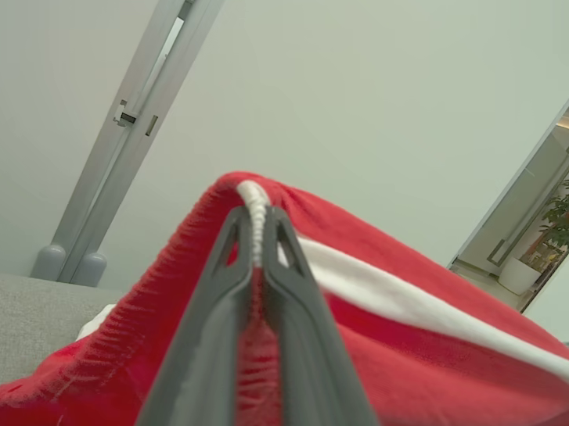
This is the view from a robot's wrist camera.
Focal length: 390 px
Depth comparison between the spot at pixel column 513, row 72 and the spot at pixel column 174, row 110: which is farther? The spot at pixel column 513, row 72.
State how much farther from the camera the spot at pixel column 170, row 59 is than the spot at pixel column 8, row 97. ~8.5 centimetres.
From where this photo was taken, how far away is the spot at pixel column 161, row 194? ~64.3 centimetres.
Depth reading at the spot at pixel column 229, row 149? ~66.7 centimetres.
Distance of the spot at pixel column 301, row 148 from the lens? ~74.4 centimetres.
